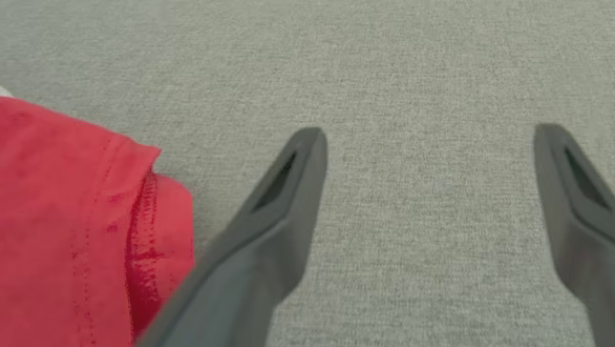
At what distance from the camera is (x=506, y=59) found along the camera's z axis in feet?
0.927

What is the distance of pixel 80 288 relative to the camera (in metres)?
0.182

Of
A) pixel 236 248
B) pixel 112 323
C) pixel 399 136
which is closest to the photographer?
pixel 236 248

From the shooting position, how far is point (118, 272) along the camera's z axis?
0.591 feet

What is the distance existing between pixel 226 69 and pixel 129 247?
0.156 meters

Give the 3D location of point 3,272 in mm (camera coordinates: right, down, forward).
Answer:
(-95, 30, 189)

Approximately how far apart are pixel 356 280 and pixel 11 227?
117mm

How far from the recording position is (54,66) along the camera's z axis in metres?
0.348

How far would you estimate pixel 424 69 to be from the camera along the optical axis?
0.936 feet

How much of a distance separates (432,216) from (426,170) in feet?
0.082

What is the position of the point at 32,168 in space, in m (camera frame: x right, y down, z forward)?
(-0.094, -0.003, 0.201)

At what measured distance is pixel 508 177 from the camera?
22.2 centimetres

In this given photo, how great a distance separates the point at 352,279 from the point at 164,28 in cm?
24.3

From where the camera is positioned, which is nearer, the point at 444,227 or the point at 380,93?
the point at 444,227

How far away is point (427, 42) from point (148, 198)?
190 mm

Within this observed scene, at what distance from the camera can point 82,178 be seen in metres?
0.198

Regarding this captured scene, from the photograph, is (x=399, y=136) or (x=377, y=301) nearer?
(x=377, y=301)

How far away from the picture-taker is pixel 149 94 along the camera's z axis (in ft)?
1.008

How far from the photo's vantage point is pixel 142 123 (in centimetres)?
28.9

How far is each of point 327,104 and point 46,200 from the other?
133 mm

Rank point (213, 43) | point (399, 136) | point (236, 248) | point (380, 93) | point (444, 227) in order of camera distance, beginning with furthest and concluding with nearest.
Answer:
point (213, 43), point (380, 93), point (399, 136), point (444, 227), point (236, 248)

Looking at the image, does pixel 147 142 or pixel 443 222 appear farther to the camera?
pixel 147 142

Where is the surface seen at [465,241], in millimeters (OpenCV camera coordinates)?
(63, 27, 205)
